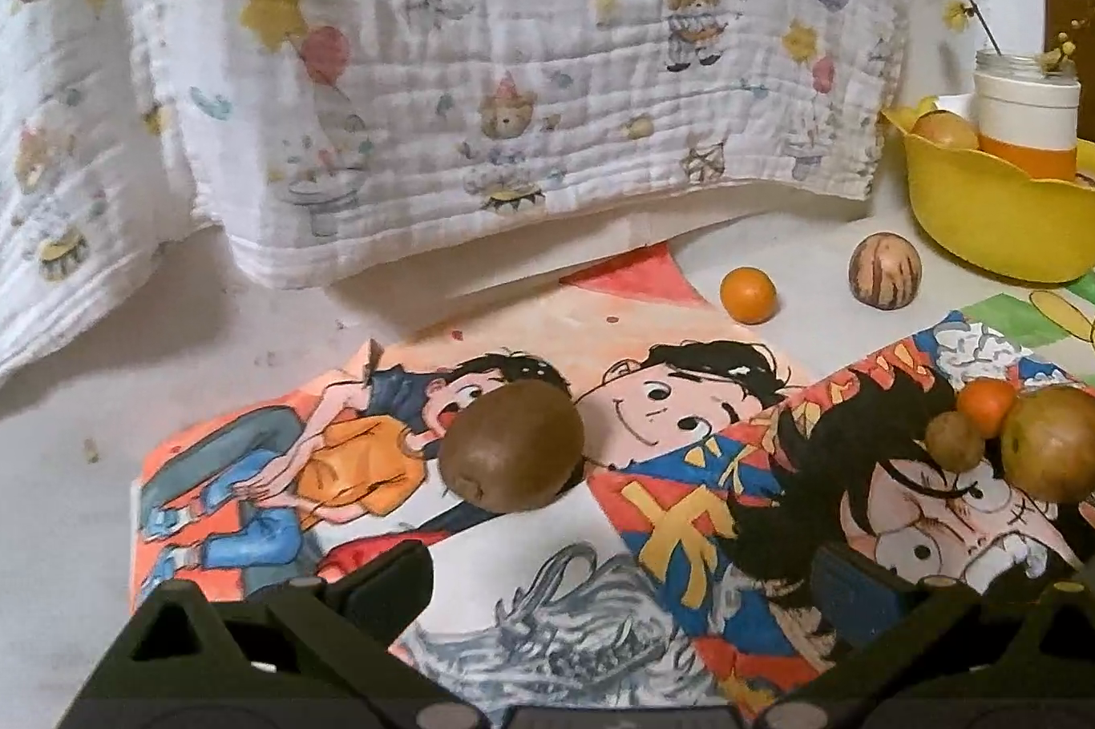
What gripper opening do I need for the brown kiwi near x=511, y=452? 5.3 centimeters.
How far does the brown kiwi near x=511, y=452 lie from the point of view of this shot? 23.2 centimeters.
